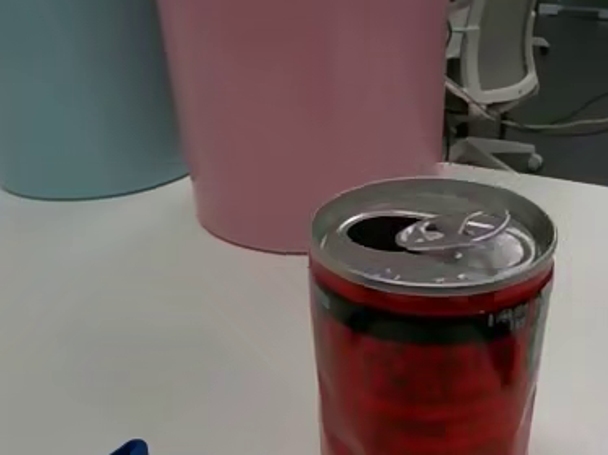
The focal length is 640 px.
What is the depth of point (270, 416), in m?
0.23
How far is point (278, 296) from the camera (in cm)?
30.3
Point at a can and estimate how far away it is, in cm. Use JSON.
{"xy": [431, 398], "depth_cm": 12.5}
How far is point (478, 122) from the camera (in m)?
2.98
